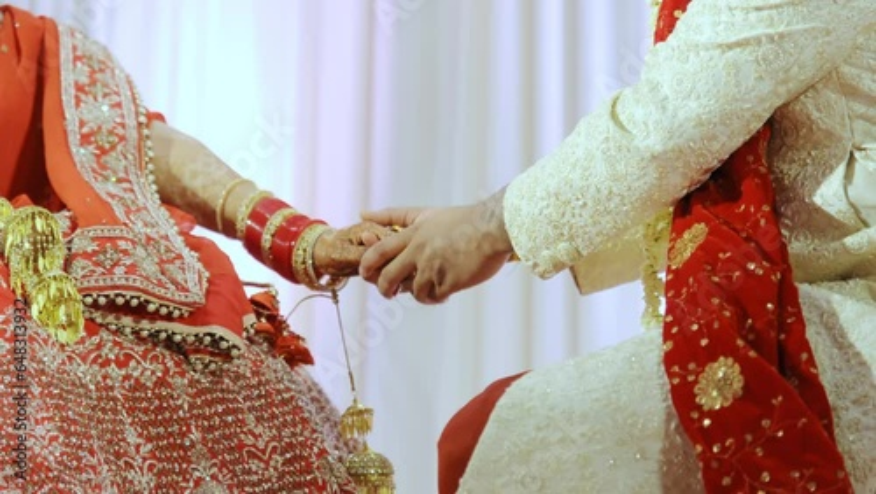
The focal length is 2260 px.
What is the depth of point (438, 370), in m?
3.299
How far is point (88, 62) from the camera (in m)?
2.463
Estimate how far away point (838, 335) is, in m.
1.939
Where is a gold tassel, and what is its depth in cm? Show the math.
Pixel: (58, 307)
Edge pixels: (46, 275), (72, 342)
Apparent size = sqrt((72 - 46)^2 + (342 - 275)^2) = 72 px
Actual size: about 6.1 cm
Depth = focal length * actual size / apparent size = 2260 * 6.1 / 72 = 191.5 cm
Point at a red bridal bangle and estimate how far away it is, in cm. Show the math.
Pixel: (288, 246)
Edge pixels: (281, 274), (295, 216)
Apparent size = sqrt((295 - 281)^2 + (274 - 216)^2) = 60 px
Actual size: about 6.4 cm
Depth = focal length * actual size / apparent size = 2260 * 6.4 / 60 = 241.1 cm
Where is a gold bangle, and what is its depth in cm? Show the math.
Pixel: (307, 261)
Edge pixels: (305, 230), (319, 289)
Apparent size = sqrt((319 - 305)^2 + (289 - 230)^2) = 61 px
Actual size: about 6.6 cm
Depth = focal length * actual size / apparent size = 2260 * 6.6 / 61 = 244.5 cm
